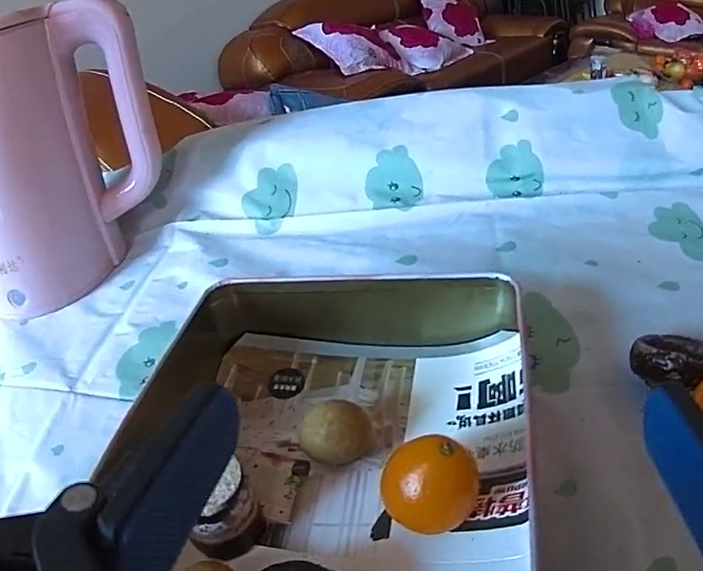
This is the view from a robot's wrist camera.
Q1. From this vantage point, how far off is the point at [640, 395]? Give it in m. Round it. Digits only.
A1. 0.20

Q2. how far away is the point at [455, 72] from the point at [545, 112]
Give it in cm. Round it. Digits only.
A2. 211

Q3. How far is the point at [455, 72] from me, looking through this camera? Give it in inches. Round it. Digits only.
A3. 89

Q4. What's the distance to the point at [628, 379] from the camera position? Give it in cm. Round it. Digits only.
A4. 21

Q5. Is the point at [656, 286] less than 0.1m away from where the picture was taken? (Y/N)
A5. N

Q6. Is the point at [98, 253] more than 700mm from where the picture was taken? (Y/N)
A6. N

